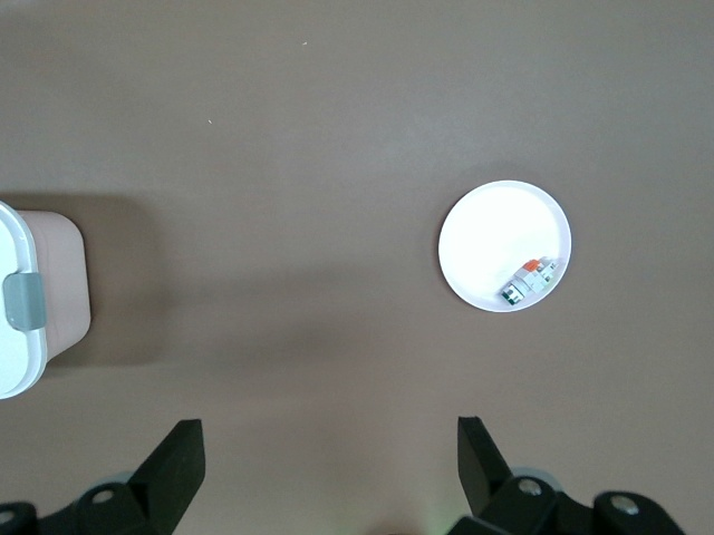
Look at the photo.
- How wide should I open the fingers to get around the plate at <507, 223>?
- roughly 18.5cm
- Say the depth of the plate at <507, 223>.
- roughly 60.8cm
